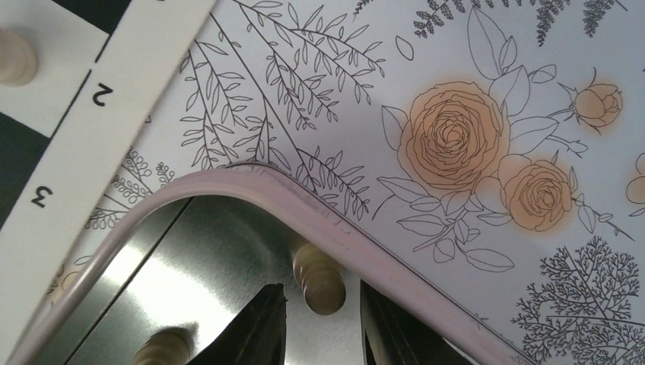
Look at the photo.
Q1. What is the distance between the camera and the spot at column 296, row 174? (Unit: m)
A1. 0.112 metres

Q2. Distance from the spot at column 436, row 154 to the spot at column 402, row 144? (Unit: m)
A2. 0.013 metres

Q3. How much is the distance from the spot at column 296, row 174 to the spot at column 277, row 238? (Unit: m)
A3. 0.022 metres

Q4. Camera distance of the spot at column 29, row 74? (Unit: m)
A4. 0.098 metres

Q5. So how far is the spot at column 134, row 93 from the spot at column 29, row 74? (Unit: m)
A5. 0.030 metres

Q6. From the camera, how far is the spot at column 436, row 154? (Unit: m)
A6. 0.116 metres

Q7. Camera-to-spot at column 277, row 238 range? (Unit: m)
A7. 0.109 metres

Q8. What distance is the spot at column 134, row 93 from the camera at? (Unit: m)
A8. 0.102 metres

